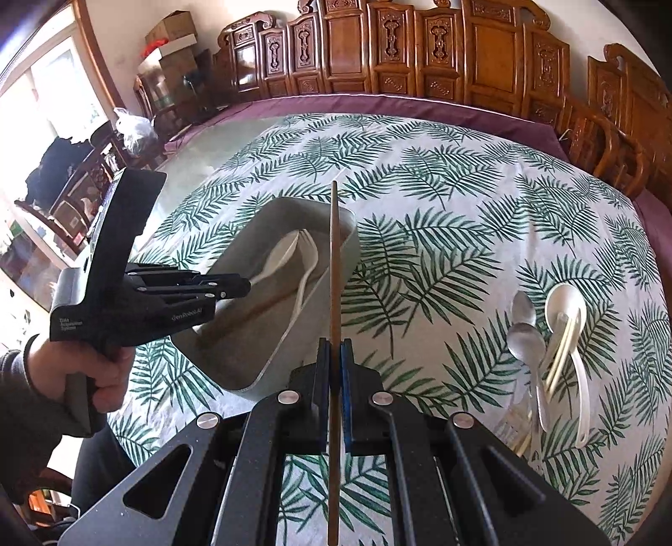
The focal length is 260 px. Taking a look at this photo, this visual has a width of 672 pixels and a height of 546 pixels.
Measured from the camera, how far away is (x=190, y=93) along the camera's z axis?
3.803 feet

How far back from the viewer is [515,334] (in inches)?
8.05

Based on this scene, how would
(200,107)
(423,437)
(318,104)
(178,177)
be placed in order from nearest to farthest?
(423,437) < (178,177) < (318,104) < (200,107)

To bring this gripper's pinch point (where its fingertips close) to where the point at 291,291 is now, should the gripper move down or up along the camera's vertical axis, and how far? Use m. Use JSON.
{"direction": "up", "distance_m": 0.028}

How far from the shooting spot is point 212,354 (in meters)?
0.251

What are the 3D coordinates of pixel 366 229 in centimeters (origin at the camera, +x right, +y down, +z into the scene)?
(3.9, -6.7, 31.3)

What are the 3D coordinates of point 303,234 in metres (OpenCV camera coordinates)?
(-0.035, -0.056, 0.290)

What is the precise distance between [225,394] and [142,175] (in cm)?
21.0

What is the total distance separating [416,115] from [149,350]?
3.256 ft

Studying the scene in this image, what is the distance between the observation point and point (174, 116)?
3.937ft

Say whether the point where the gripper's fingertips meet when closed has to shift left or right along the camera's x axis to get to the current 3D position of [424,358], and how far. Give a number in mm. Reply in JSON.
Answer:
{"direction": "right", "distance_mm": 80}

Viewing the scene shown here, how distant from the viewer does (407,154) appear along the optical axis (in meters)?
0.404

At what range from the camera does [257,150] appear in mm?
517

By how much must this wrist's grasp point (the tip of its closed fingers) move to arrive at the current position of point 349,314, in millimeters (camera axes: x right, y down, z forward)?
(13, -6, 126)

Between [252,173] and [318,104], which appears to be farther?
[318,104]

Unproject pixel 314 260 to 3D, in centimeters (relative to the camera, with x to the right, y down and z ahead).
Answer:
(-2.1, -2.5, 27.8)

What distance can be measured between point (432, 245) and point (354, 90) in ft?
3.873

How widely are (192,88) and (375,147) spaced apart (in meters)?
1.576

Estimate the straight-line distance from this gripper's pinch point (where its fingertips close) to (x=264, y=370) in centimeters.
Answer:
7.7

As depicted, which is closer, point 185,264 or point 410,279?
point 410,279

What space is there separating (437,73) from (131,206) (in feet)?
4.052

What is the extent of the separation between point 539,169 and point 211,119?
5.576ft

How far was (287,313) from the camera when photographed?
26.5 cm

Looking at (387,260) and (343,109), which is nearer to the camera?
(387,260)

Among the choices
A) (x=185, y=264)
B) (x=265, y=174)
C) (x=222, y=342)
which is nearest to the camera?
(x=222, y=342)

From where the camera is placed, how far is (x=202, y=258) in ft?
1.121

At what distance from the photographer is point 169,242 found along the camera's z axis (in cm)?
38.6
